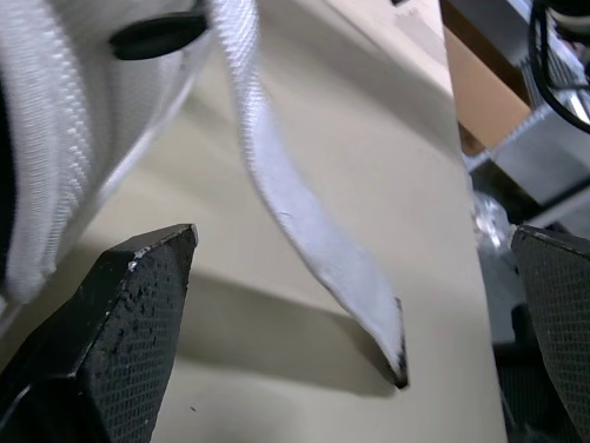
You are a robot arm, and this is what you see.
From the camera's point of view, which is nearer: the point at (72, 231) or the point at (192, 187)? Reply in plain English.
Answer: Should be the point at (72, 231).
From where this photo was taken, how far away is the point at (317, 358)? No need to be exact. Reply in plain English.
Answer: Its depth is about 111 millimeters.
In three-dimensional space, how far apart are the point at (435, 58) and the point at (389, 441)? No need to be exact. Reply in plain English.
Answer: 257 millimeters or so.
Let me know the depth of the point at (338, 50). No need to be exact. Reply in plain English.
Answer: 216 millimeters, roughly.
need distance the point at (192, 187) to the point at (338, 50)
No need to be exact. Reply in plain English.
Answer: The distance is about 134 millimeters.
Depth of the point at (435, 58) from the viewer? No need to be exact. Reply in plain English.
Answer: 298 millimeters.
Checking: how far is the point at (587, 60) from my camera right now? No need to be exact. Reply in plain English.
Answer: Looks like 263 millimeters.
Tell me the distance from the viewpoint to the point at (389, 441). No need to be exact. Reply in plain English.
Answer: I'd say 110 millimeters.
